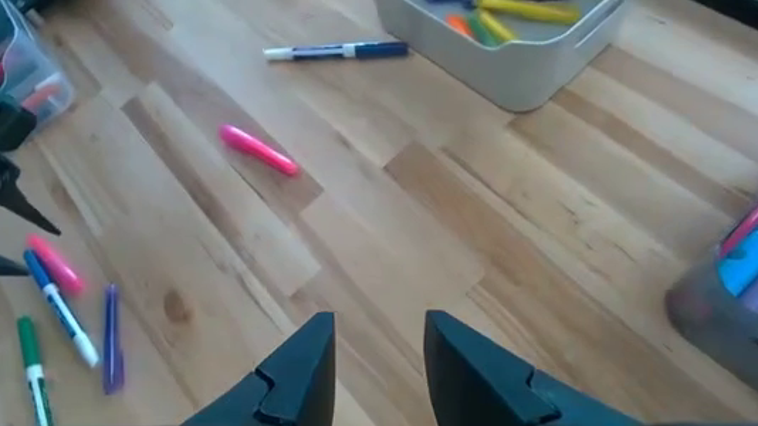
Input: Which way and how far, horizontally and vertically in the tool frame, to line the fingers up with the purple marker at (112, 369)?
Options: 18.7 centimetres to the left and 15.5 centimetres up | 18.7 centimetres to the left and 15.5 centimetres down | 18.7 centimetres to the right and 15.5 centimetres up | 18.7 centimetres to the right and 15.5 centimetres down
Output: 18.7 centimetres to the left and 15.5 centimetres down
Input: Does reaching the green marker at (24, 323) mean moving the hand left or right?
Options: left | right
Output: left
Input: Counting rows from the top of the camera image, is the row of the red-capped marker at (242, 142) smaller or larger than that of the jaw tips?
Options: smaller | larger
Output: smaller
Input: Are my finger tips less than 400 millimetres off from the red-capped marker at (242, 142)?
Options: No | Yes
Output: Yes
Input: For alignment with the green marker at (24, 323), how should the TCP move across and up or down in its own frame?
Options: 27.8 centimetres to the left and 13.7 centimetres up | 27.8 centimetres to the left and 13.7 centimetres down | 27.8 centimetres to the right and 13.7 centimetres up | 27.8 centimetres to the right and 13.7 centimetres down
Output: 27.8 centimetres to the left and 13.7 centimetres down
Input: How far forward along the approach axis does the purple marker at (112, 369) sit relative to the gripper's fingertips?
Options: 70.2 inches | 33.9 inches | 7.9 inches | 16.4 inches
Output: 7.9 inches
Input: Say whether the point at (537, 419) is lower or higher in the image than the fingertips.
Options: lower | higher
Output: lower
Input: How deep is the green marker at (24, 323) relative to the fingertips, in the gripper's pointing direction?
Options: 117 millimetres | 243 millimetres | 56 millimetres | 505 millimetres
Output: 243 millimetres
